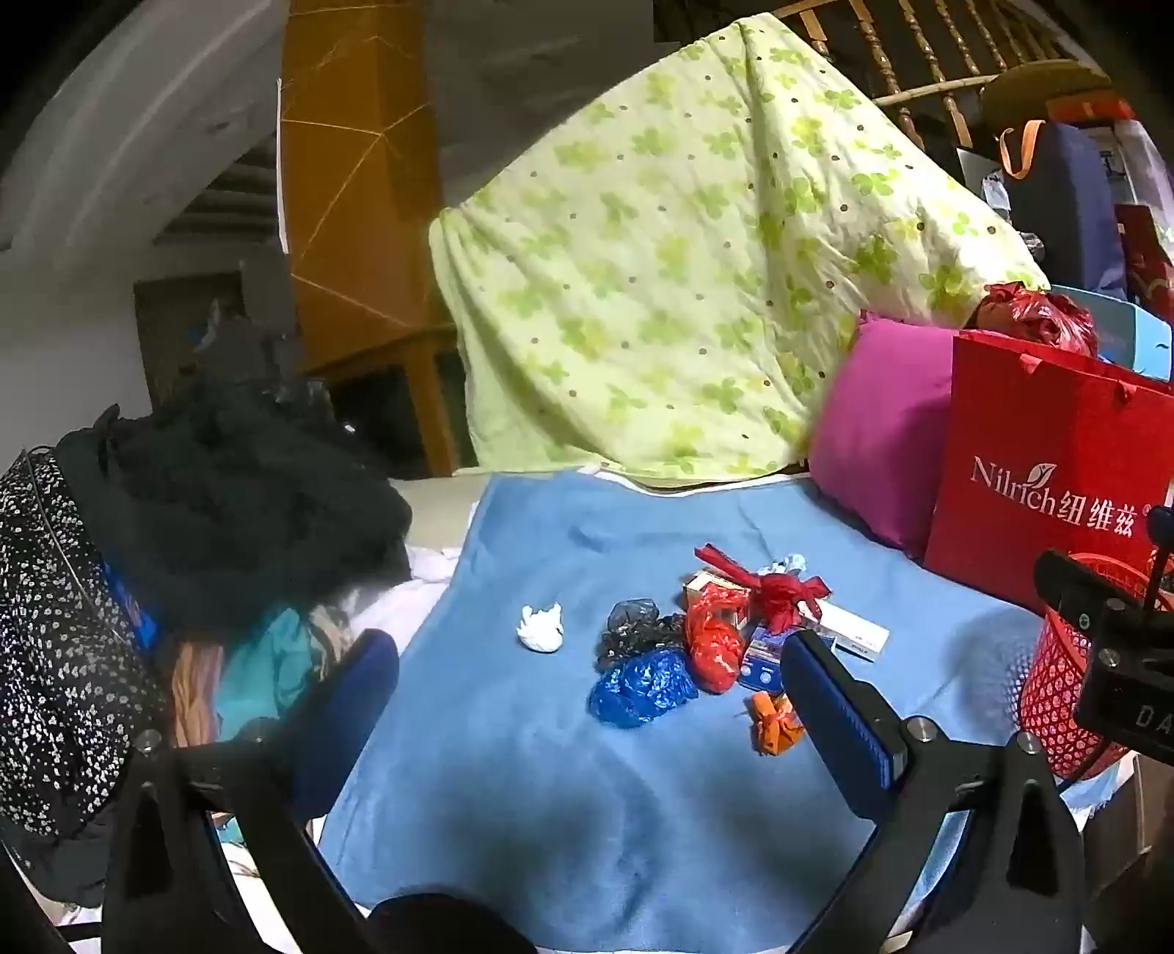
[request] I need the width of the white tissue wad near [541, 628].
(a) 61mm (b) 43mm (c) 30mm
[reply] a
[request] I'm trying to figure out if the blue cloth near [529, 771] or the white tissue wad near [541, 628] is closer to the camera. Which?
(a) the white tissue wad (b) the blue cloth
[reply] b
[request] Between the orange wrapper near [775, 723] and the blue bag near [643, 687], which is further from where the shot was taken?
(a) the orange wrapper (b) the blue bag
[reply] b
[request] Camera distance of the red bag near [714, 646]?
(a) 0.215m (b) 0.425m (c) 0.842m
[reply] b
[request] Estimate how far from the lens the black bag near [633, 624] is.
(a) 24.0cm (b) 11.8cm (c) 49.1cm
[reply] c
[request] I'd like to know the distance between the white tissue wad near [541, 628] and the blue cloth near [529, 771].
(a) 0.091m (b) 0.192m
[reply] b
